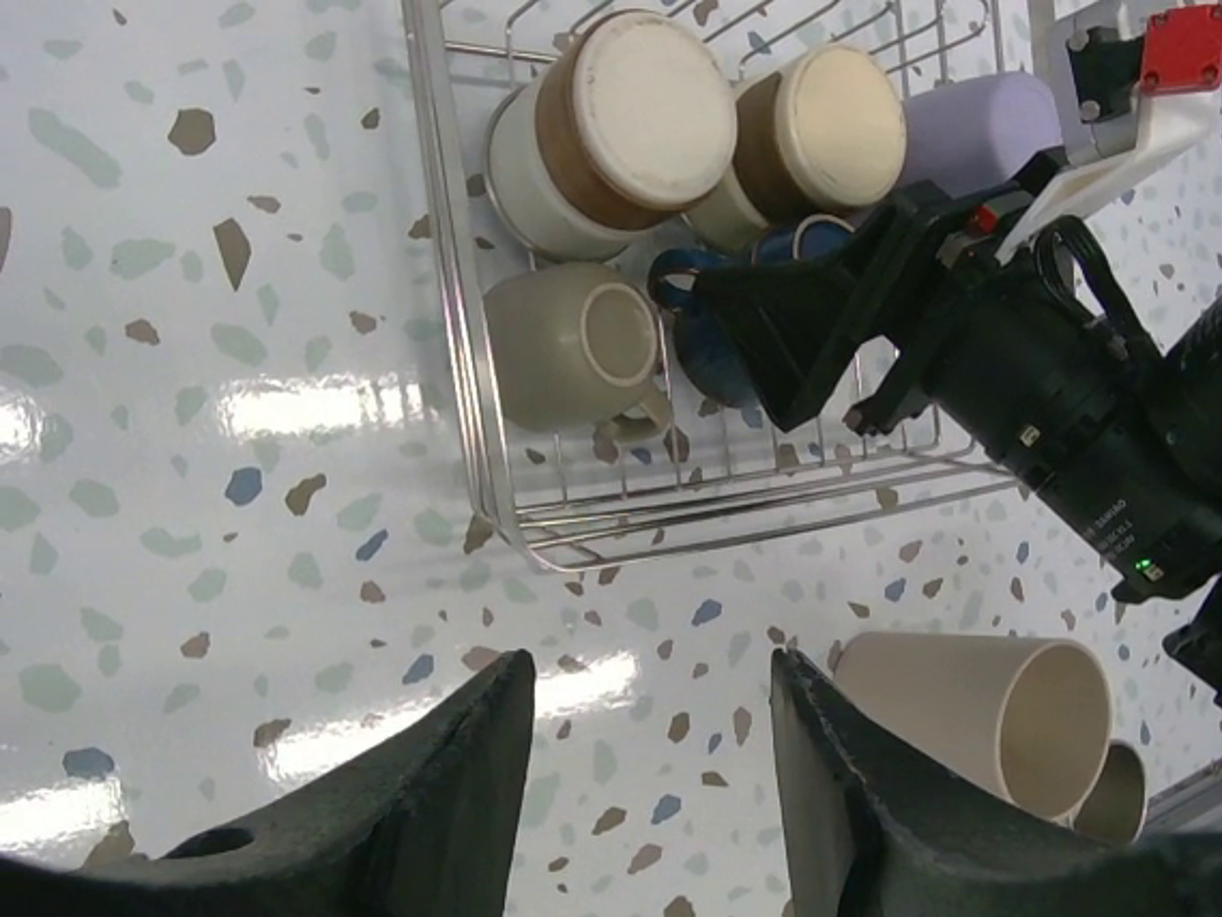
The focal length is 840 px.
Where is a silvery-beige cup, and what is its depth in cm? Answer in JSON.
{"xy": [574, 331], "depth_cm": 30.6}
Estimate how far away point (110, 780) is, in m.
0.306
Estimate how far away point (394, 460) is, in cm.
35.6
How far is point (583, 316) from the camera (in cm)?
30.7
